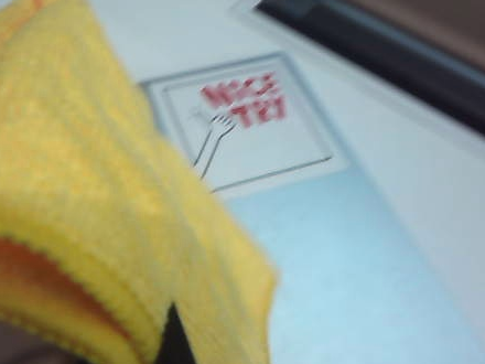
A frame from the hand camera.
(1) Would you mind estimating how wide the white sticker is, in cm?
Solution: 8.8 cm
